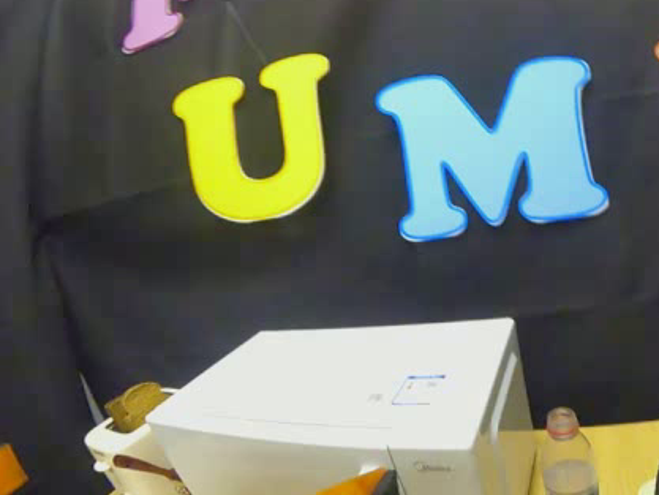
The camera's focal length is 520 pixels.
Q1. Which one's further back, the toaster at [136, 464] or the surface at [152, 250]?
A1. It would be the surface at [152, 250].

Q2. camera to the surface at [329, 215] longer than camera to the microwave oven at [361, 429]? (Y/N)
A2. Y

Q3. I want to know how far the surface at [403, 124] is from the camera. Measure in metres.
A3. The surface at [403, 124] sits about 0.772m away.

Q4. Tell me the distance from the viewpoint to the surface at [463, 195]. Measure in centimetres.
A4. It's about 74.7cm away.

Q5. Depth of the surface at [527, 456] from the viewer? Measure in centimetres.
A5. 55.0cm.

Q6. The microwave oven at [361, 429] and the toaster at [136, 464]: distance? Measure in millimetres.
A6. It comes to 439mm.

